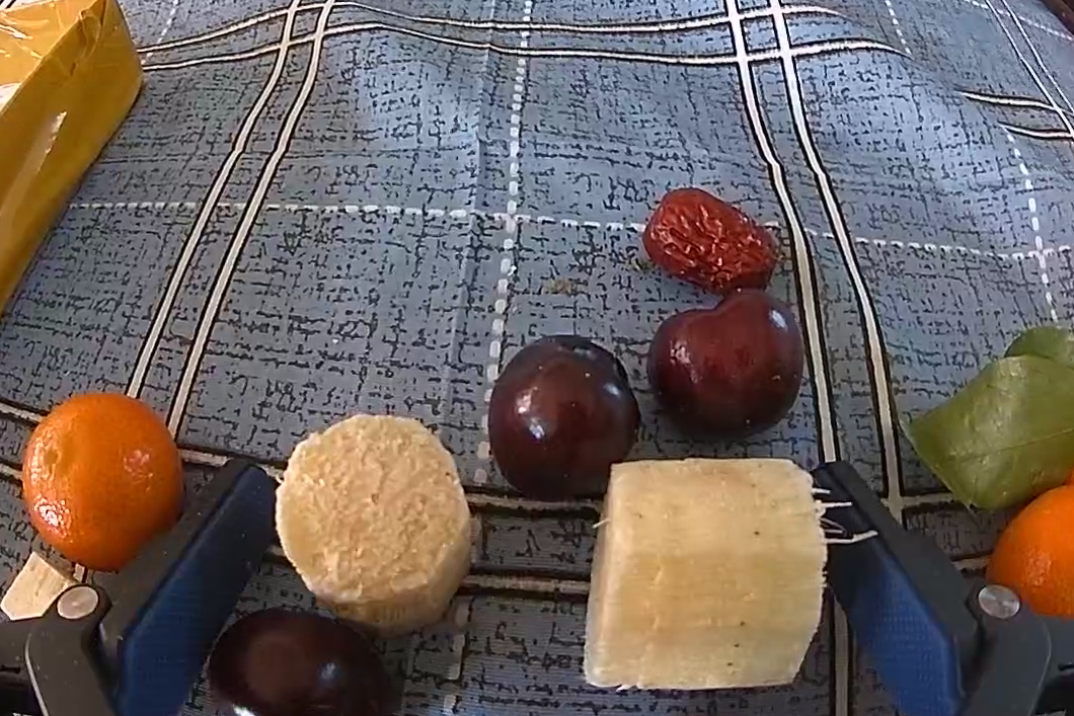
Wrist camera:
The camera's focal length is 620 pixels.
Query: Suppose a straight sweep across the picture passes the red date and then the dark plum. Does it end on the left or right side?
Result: Left
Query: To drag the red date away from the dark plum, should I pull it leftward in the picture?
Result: No
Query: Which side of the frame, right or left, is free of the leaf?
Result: Left
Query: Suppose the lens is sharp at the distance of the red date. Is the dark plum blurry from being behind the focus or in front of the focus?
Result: In front of the focus
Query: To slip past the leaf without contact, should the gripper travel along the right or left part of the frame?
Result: Left
